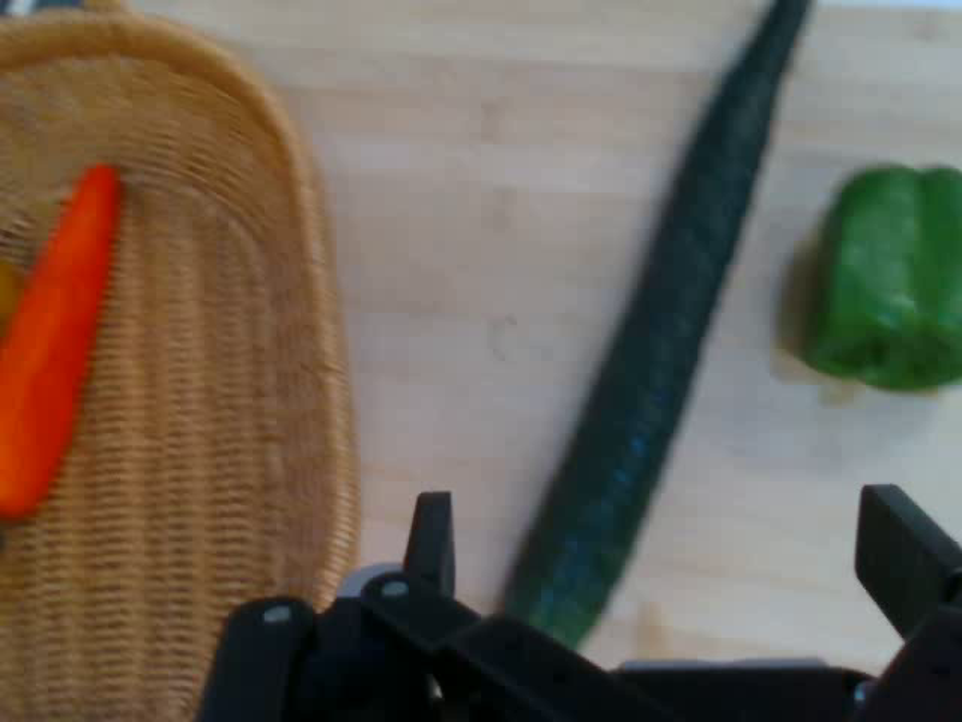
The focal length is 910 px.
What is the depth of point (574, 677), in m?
0.104
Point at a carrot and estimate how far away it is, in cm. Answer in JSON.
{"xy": [51, 345], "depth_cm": 40.0}
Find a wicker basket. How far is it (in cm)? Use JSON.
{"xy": [227, 453], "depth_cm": 40.4}
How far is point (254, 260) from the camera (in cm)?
43.3
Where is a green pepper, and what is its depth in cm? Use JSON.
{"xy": [886, 280], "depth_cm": 32.7}
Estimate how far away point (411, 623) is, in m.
0.122
